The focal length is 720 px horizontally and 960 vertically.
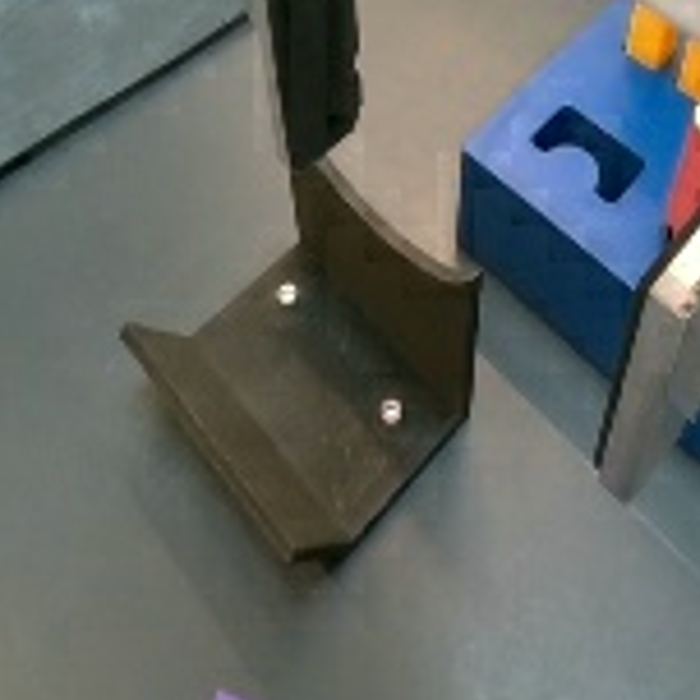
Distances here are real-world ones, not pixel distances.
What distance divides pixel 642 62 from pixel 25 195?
0.35m

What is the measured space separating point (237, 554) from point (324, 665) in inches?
2.17

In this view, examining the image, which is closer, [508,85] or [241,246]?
[241,246]

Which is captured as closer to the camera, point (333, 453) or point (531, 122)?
point (333, 453)

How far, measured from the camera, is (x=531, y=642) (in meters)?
0.29

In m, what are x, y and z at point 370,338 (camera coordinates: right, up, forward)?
(0.011, 0.004, 0.357)

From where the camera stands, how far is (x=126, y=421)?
35.3cm

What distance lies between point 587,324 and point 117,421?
0.747 feet

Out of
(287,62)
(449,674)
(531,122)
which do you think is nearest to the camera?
(287,62)

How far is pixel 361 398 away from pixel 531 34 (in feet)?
0.82

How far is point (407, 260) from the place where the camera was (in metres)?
0.31

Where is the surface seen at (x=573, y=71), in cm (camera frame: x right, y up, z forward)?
(11.9, 11.1, 37.8)

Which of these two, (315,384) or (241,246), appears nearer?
(315,384)

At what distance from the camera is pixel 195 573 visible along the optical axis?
0.31m

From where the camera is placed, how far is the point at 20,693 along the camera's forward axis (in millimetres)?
295

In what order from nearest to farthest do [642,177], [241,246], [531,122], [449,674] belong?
1. [449,674]
2. [642,177]
3. [531,122]
4. [241,246]

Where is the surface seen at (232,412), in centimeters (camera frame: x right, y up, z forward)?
(-5.3, -2.2, 33.3)

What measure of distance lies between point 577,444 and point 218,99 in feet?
0.90

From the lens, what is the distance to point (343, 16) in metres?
0.16

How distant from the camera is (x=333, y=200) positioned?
0.34m

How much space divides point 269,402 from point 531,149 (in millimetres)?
158

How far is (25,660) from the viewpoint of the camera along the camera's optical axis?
302 mm

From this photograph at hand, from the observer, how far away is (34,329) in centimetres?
38.6
